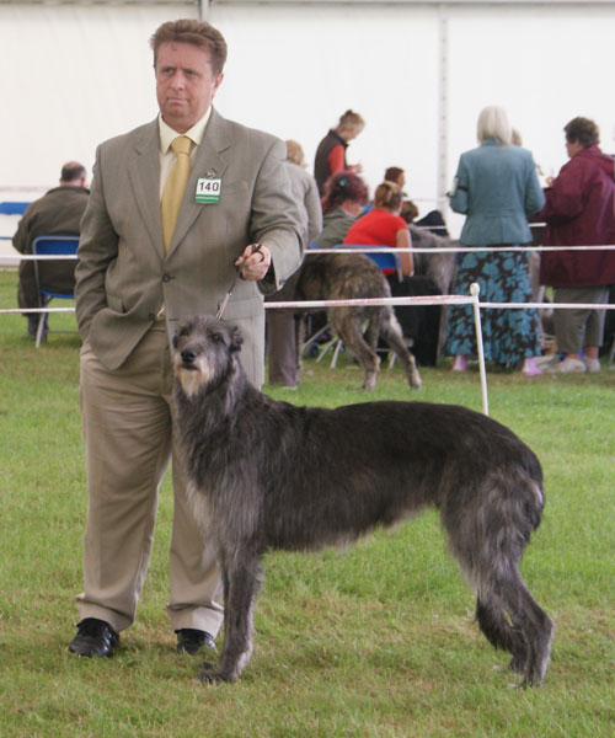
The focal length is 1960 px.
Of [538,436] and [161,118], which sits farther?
[538,436]

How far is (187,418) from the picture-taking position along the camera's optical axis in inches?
251

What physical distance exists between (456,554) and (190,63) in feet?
6.00

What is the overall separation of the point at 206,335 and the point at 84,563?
159 centimetres

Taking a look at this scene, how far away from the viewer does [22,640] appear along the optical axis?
7251 mm

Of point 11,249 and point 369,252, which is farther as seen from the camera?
point 11,249

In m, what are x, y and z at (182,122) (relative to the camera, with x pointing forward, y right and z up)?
(6.63, -0.42, 0.83)

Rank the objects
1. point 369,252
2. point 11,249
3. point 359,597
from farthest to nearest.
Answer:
point 11,249
point 369,252
point 359,597

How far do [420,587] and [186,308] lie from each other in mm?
2128

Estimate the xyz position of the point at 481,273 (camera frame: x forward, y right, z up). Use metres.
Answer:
(17.92, 1.59, 0.87)

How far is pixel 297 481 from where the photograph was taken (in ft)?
21.6

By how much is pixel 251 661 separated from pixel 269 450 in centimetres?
84

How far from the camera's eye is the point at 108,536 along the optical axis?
723 cm

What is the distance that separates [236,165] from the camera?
6673 millimetres

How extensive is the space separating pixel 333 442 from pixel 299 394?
9.23m

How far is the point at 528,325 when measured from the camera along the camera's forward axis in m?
17.8

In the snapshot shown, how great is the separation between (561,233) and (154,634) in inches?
455

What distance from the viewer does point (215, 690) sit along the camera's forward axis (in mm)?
6376

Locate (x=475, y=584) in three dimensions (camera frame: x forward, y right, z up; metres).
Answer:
(6.39, 0.55, -0.70)

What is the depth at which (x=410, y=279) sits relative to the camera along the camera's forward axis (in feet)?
60.8

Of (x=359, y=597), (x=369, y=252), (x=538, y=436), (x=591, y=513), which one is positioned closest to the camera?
(x=359, y=597)

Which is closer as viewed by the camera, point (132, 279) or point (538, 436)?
point (132, 279)

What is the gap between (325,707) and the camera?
6142mm
